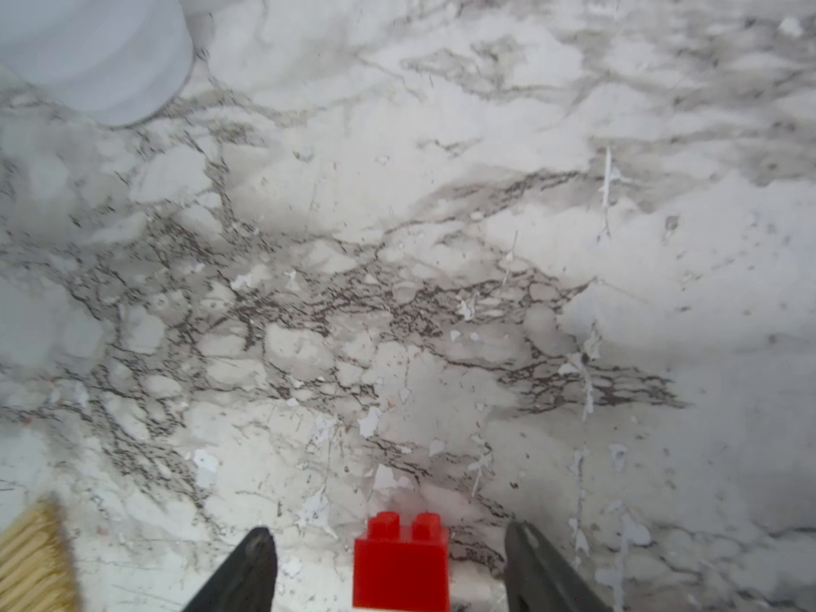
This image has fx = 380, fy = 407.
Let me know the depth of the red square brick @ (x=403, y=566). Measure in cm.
Looks like 12.6 centimetres.

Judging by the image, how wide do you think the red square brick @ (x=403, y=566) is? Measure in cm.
3.1 centimetres

